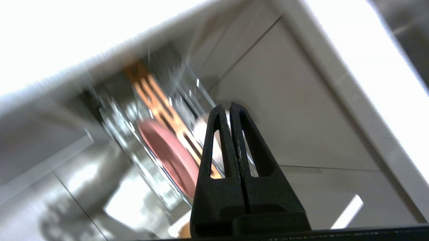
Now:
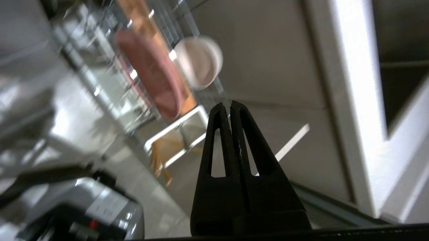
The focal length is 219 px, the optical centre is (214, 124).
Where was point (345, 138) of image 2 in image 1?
[427, 211]
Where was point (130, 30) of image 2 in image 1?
[150, 118]
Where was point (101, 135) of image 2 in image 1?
[148, 212]
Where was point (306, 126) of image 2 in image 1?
[358, 197]
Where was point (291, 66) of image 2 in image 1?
[323, 125]
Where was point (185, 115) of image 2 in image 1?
hidden
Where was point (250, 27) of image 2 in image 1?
[269, 92]
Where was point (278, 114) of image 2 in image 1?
[326, 179]
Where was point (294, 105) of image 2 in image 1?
[341, 168]
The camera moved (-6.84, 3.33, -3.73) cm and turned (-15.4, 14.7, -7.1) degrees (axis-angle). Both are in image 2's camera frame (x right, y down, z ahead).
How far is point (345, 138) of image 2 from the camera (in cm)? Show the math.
Match in image 1: (427, 211)
Lens distortion: small
Without the rotation = (427, 211) rotated by (15.4, -14.7, 7.1) degrees = (322, 156)
Parallax in x = 322 - 345 = -23 px
Pixels from centre = 322 - 214 = 108 px
Depth = (focal length · move right - pixels from centre · move ahead) / parallax = (219 · (-6.84) - 108 · (-3.73)) / (-23) = (-1497.96 - (-402.84)) / (-23) = -1095.12 / (-23) = 47.6 cm
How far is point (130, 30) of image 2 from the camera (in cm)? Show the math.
Match in image 1: (150, 118)
Lens distortion: small
Without the rotation = (150, 118) rotated by (15.4, -14.7, 7.1) degrees = (82, 39)
Parallax in x = 82 - 130 = -48 px
Pixels from centre = 82 - 214 = -132 px
Depth = (focal length · move right - pixels from centre · move ahead) / parallax = (219 · (-6.84) - (-132) · (-3.73)) / (-48) = (-1497.96 - 492.36) / (-48) = -1990.32 / (-48) = 41.5 cm
